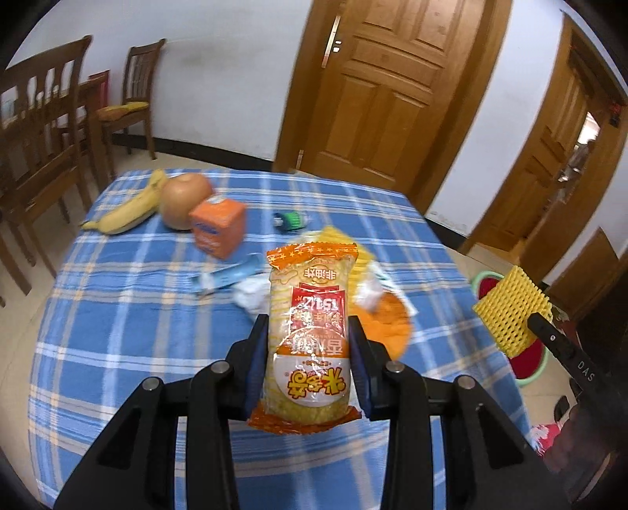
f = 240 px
[INFO] the orange box at (218, 227) distance from lens: 214 millimeters
[INFO] d(the orange box at (218, 227), the snack packet at (309, 337)): 157 millimeters
[INFO] far object the snack packet at (309, 337) vs the spot at pixel (301, 455): The spot at pixel (301, 455)
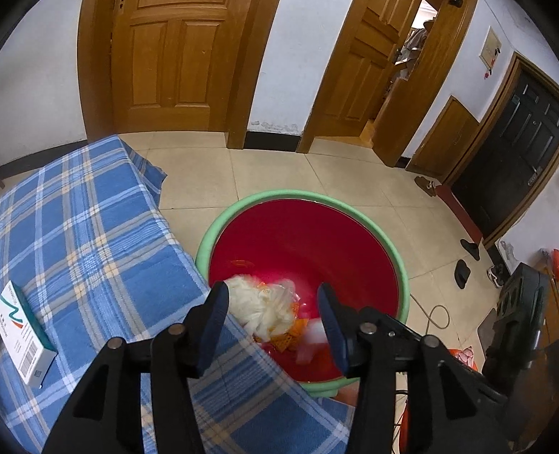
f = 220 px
[INFO] the spot at pixel (270, 113) distance from lens: 1124 millimeters
[INFO] d(the spot at pixel (313, 295), the spot at pixel (205, 105)): 1264 millimeters
[INFO] far object the spot at pixel (313, 295) vs the spot at pixel (454, 147): The spot at pixel (454, 147)
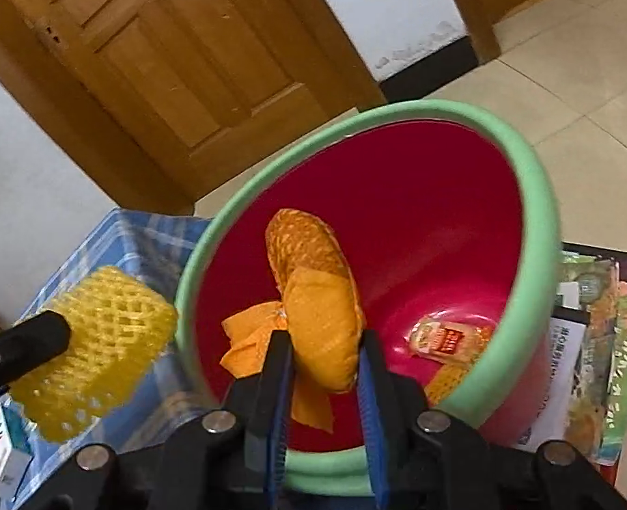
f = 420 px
[INFO] the snack packet at (447, 339) distance from lens: 393 millimeters
[INFO] d(the snack packet at (447, 339), the spot at pixel (218, 54)): 1294 millimeters
[INFO] far object the spot at pixel (255, 142) vs the spot at pixel (218, 54): The spot at pixel (255, 142)
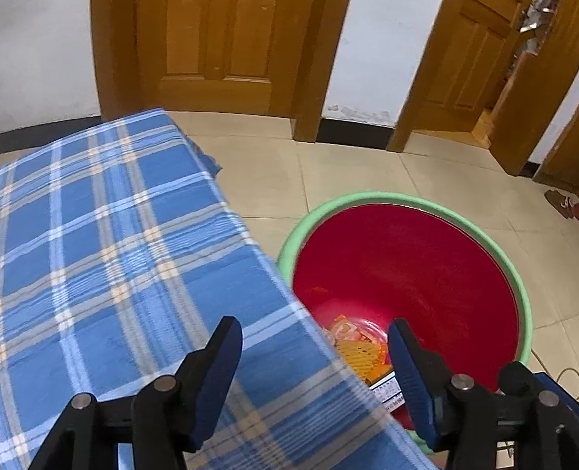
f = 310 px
[INFO] the blue plaid table at (97, 234) distance from lens: 209 millimeters
[INFO] d(the spot at pixel (136, 323), the spot at pixel (530, 241)): 1560 millimeters
[INFO] far object the spot at pixel (454, 422) vs the spot at pixel (213, 233): The spot at pixel (213, 233)
